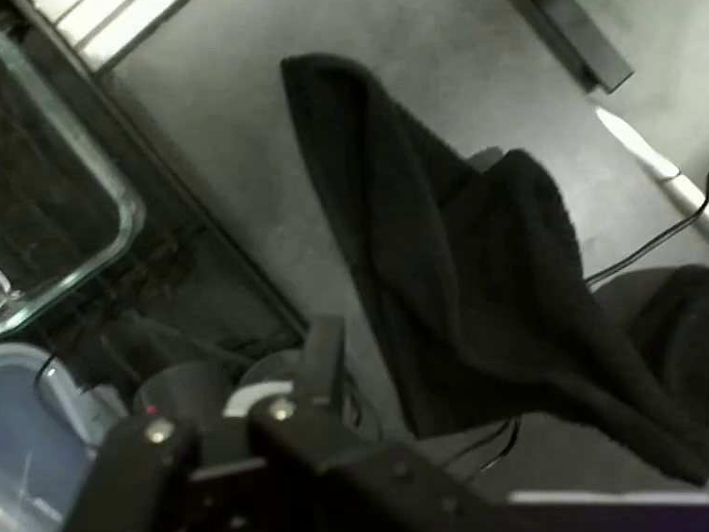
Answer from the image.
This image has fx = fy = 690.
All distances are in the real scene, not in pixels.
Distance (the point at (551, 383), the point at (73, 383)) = 32.3 centimeters
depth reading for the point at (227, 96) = 51.5 centimeters
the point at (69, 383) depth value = 48.5 centimeters
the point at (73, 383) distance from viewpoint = 49.1 centimeters
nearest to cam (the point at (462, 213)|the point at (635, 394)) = The point at (635, 394)
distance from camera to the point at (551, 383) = 42.7 centimeters
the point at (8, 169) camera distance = 47.6 centimeters
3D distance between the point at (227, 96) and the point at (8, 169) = 15.3 centimeters
